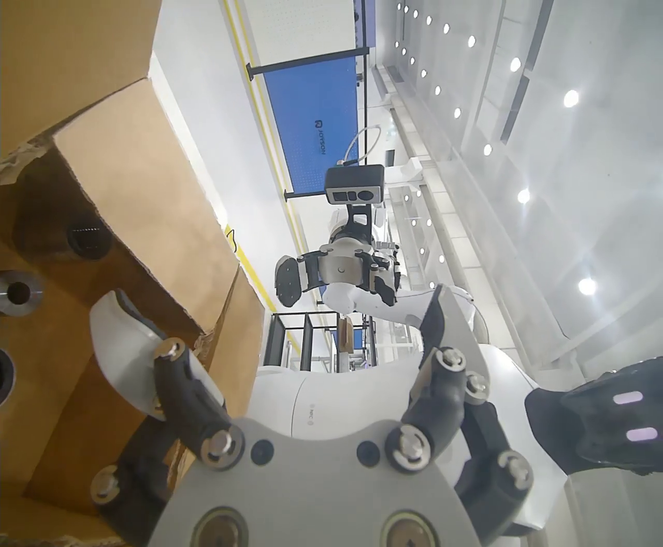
Between pixel (516, 272) and pixel (588, 227), which is further from where the shot was taken? Answer: Pixel (516, 272).
Which of these is closer to the viewer: pixel (221, 30) or pixel (287, 232)? Answer: Pixel (221, 30) is closer to the camera.
Is it pixel (488, 43) or pixel (457, 55) that's farther from the camera? Answer: It would be pixel (457, 55).
What's the camera's distance to pixel (450, 240)? Answer: 19.1 feet or so.
Estimate, in the real 3D scene, the distance from pixel (457, 55) to pixel (588, 227). Answer: Estimated: 16.3 feet.
Quick check: how far is pixel (221, 30) from pixel (488, 43)? Answer: Looks like 19.7 feet.
